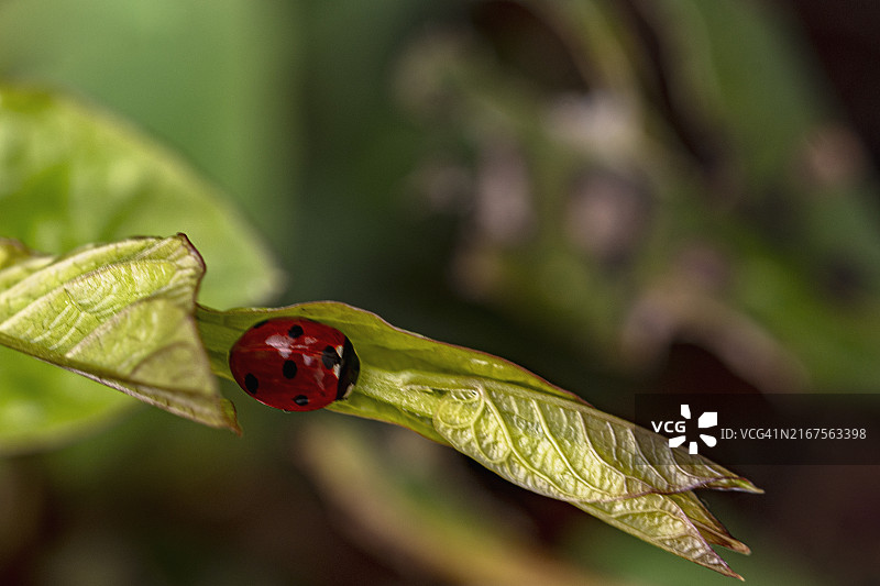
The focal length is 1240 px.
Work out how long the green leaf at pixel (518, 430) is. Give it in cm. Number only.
3.1
